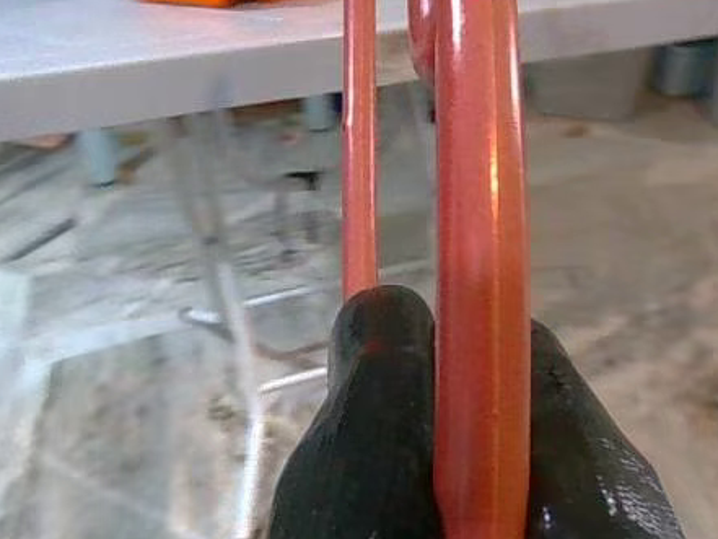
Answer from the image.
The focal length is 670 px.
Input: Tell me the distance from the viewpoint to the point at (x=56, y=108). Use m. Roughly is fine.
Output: 0.44 m
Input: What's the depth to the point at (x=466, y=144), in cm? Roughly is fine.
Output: 6 cm
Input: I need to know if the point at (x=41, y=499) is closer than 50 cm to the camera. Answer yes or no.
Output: no
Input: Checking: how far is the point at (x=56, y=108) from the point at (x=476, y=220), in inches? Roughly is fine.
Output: 17 in
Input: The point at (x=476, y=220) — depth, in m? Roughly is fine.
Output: 0.06 m
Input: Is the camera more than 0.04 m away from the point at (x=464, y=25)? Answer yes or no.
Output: yes
